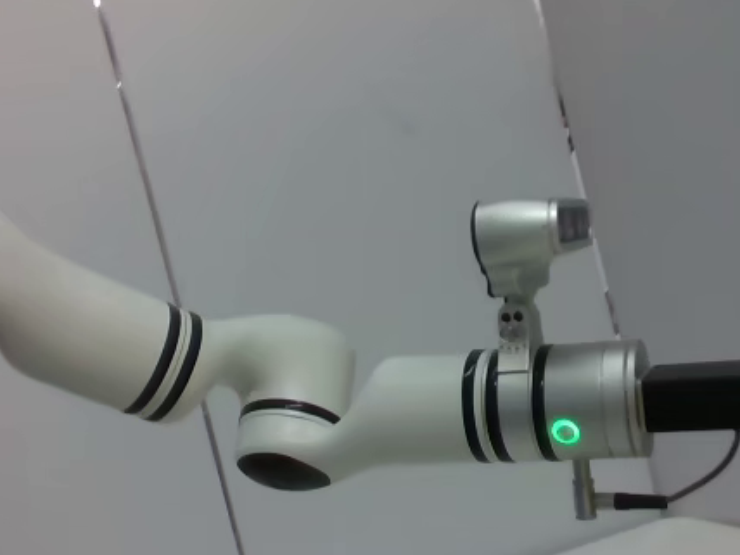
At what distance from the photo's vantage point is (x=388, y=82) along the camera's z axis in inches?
37.65

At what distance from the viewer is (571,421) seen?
514 mm

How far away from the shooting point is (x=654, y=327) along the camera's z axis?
964mm

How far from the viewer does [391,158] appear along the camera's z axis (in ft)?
3.121

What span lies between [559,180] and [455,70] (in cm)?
14.5

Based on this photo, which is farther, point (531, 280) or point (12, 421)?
point (12, 421)

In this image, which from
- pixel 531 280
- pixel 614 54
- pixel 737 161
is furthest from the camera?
pixel 614 54

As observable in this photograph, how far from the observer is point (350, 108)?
94.2 cm

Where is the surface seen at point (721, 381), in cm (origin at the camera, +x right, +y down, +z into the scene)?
(16.9, 5.0, 49.7)

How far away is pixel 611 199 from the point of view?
98.2 cm

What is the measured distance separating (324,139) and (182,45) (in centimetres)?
14.1

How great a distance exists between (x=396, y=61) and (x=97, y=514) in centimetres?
47.1

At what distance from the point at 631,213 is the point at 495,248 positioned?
1.564 feet

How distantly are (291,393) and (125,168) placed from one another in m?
0.371

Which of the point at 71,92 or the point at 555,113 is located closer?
the point at 71,92

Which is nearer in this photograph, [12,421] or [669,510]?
[12,421]

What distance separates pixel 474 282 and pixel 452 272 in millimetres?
25

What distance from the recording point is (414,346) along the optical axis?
945mm

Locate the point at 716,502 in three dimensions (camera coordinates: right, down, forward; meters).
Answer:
(0.318, 0.206, 0.944)

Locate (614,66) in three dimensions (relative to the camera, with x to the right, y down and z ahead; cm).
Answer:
(21.8, -18.8, 93.8)

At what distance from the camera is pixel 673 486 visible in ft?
3.258

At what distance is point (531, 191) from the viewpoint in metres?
0.996

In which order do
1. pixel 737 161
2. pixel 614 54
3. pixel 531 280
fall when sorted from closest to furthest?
pixel 531 280 → pixel 737 161 → pixel 614 54
